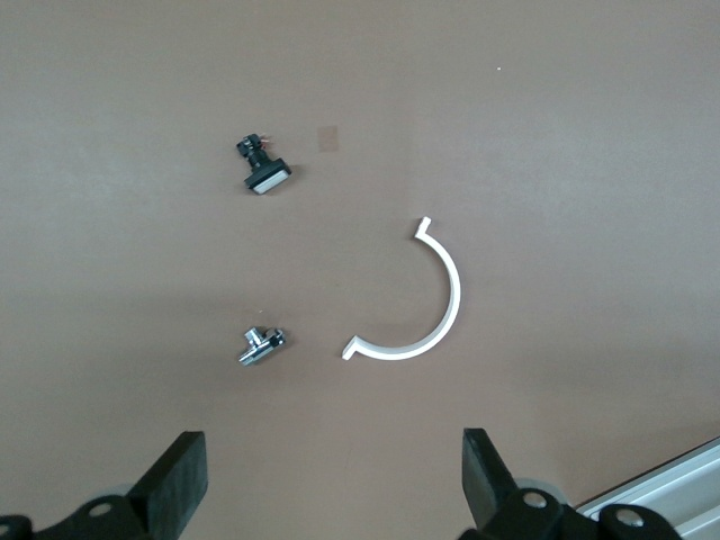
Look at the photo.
So is the small metal fitting at column 261, row 343 left of the fingers, or right of them?
Answer:
Left.
After going 20 cm forward, am I still short of the small metal fitting at column 261, row 343? Write 1 for yes and 0 for no.
Answer:
1
